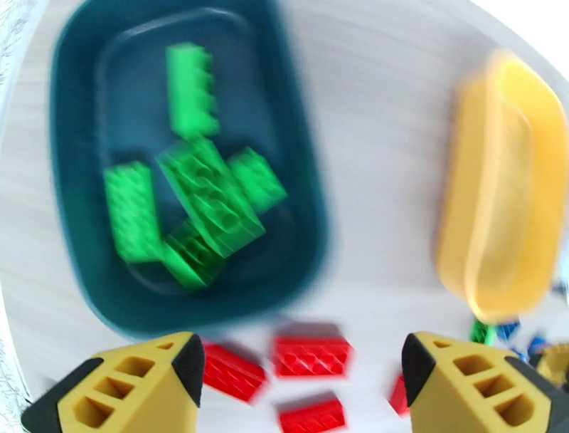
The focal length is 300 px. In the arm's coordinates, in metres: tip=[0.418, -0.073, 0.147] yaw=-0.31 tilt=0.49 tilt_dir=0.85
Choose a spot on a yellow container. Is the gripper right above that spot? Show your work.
Yellow container: pixel (498, 241)
Spot straight below the gripper: (258, 271)
Offset right in the image: about 0.261 m
Offset up in the image: about 0.011 m
Image right, in the arm's axes = (cos(yaw), sin(yaw)) = (cos(-0.31), sin(-0.31)) = (0.952, -0.305)
Image up, in the arm's axes = (-sin(yaw), cos(yaw)) = (0.305, 0.952)
Move = offset right * image right + offset up * image up = 0.261 * (0.952, -0.305) + 0.011 * (0.305, 0.952) = (0.252, -0.069) m
Target = tip + move = (0.418, -0.073) + (0.252, -0.069) = (0.670, -0.142) m
Length of the move = sqrt(0.252^2 + (-0.069)^2) = 0.261 m
Lined up (within 0.02 m)? 0.261 >= 0.02, so no
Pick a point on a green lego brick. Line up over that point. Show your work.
Green lego brick: pixel (137, 236)
Spot straight below the gripper: (258, 271)
Offset right in the image: about -0.086 m
Offset up in the image: about 0.027 m
Image right, in the arm's axes = (cos(yaw), sin(yaw)) = (cos(-0.31), sin(-0.31)) = (0.952, -0.305)
Image up, in the arm's axes = (-sin(yaw), cos(yaw)) = (0.305, 0.952)
Move = offset right * image right + offset up * image up = -0.086 * (0.952, -0.305) + 0.027 * (0.305, 0.952) = (-0.074, 0.052) m
Target = tip + move = (0.418, -0.073) + (-0.074, 0.052) = (0.344, -0.021) m
Length of the move = sqrt((-0.074)^2 + 0.052^2) = 0.090 m
Already lined up (within 0.02 m)? 0.090 >= 0.02, so no
